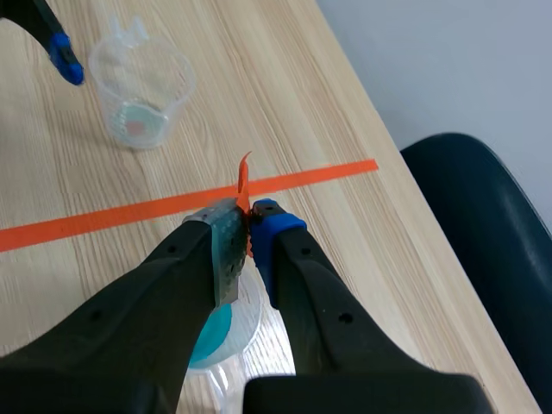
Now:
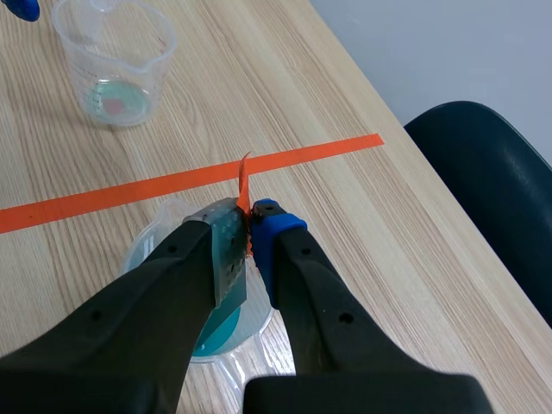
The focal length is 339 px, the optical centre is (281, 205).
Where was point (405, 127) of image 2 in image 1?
[402, 151]
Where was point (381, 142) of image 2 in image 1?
[376, 167]
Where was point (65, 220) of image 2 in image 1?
[89, 233]
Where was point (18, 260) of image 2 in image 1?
[51, 267]
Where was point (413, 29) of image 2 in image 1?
[427, 42]
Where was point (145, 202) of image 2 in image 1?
[157, 219]
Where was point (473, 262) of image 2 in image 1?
[446, 287]
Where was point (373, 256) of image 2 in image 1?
[353, 277]
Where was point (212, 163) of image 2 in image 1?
[218, 185]
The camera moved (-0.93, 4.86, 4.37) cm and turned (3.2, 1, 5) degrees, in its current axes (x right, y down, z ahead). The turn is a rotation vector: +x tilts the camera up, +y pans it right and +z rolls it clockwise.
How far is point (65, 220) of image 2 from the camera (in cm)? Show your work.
Same point in image 1: (89, 233)
Lens distortion: small
With the camera's turn undone = (89, 233) rotated by (-3.2, -1, -5) degrees = (84, 270)
Parallax in y = 270 - 220 = 50 px
Pixels from centre = 270 - 205 = 65 px
Depth = (focal length * move down - pixels from centre * move ahead) / parallax = (339 * 4.86 - 65 * 4.37) / 50 = (1647.54 - 284.05) / 50 = 1363.49 / 50 = 27.3 cm
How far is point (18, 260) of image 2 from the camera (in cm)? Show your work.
Same point in image 1: (51, 267)
Lens distortion: small
With the camera's turn undone = (51, 267) rotated by (-3.2, -1, -5) degrees = (46, 308)
Parallax in y = 308 - 260 = 48 px
Pixels from centre = 308 - 205 = 103 px
Depth = (focal length * move down - pixels from centre * move ahead) / parallax = (339 * 4.86 - 103 * 4.37) / 48 = (1647.54 - 450.11) / 48 = 1197.43 / 48 = 24.9 cm
